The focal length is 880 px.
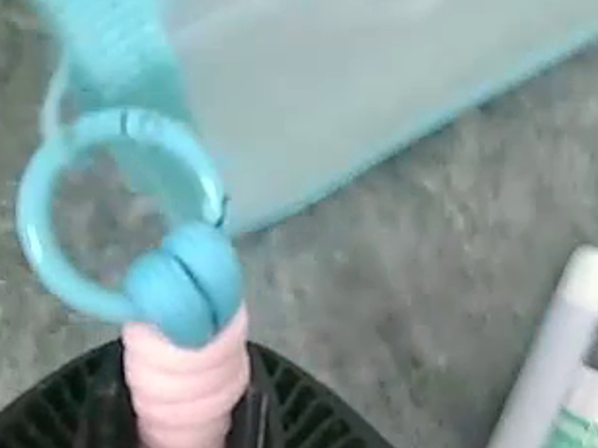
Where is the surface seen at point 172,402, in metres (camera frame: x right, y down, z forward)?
(-0.017, 0.024, 0.118)

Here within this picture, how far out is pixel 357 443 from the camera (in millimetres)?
110

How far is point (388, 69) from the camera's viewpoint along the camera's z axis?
222mm

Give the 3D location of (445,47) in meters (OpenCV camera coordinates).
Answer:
(0.037, -0.044, 0.225)

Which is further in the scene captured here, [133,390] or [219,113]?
[219,113]

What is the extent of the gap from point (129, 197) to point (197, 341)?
10.4 centimetres

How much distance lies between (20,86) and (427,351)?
0.121 m

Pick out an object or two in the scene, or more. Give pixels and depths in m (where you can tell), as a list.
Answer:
- blue ring [32,228]
- pink charm [186,408]: 0.118 m

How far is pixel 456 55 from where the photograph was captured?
226 mm

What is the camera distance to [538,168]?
0.234 metres

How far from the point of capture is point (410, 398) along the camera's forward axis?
0.756 ft

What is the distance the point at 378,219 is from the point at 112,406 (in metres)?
0.120

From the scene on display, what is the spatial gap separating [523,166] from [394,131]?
0.119 ft

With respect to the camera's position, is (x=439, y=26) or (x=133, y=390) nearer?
(x=133, y=390)

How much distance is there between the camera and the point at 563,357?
0.230 m

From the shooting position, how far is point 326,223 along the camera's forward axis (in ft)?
0.726

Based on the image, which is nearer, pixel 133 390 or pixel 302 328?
pixel 133 390

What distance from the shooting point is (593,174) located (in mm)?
237
